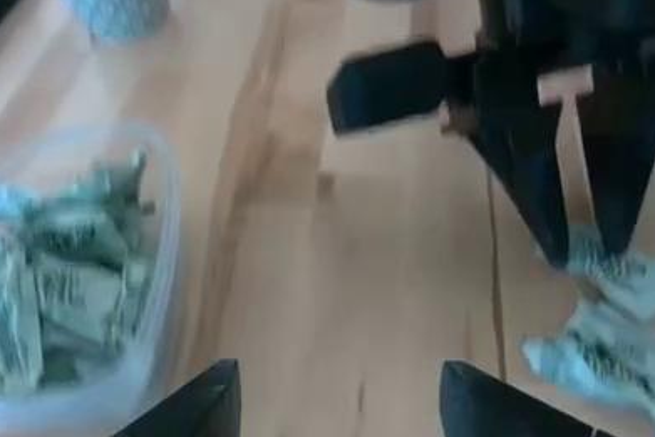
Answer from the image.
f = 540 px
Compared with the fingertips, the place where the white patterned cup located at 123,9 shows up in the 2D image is higher.
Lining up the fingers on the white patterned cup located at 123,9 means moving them 126 millimetres left and 110 millimetres up.
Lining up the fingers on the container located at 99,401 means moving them 80 millimetres left and 49 millimetres down.
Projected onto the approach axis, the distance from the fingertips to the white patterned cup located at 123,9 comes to 308 millimetres.
